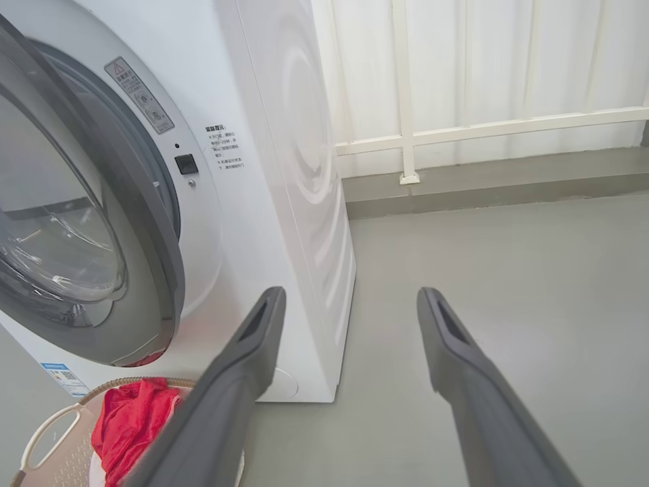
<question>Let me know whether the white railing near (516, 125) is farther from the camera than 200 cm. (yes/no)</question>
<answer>No</answer>
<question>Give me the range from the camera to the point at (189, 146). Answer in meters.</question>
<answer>0.39 m</answer>
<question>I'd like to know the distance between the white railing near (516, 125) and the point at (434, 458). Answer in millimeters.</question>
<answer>1135 mm</answer>
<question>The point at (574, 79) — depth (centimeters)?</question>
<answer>111 cm</answer>
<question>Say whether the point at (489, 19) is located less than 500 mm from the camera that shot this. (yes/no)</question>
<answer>No</answer>
